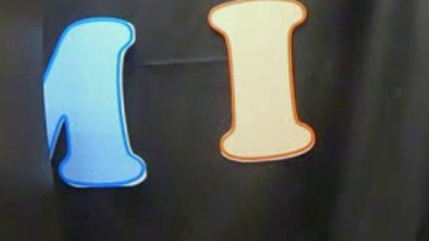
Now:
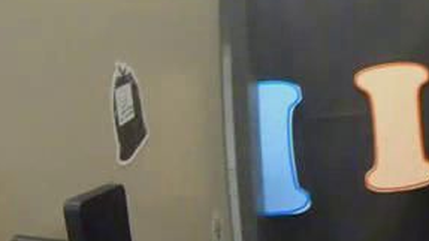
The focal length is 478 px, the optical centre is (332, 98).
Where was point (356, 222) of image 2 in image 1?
[208, 199]
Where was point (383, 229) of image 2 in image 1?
[244, 210]
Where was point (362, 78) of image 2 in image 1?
[217, 16]
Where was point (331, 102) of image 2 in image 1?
[178, 45]
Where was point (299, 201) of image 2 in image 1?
[131, 170]
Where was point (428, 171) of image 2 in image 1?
[302, 136]
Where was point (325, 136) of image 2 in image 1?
[168, 88]
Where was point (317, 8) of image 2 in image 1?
out of view
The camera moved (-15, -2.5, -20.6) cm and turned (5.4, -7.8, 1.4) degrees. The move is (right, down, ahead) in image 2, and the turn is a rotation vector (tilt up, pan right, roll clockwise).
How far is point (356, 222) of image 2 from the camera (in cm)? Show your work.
Match in image 1: (208, 199)
Lens distortion: too large to triangulate
Depth ~ 99.7 cm
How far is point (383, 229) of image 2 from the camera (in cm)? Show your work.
Match in image 1: (244, 210)
Lens distortion: too large to triangulate
Depth ~ 100.2 cm
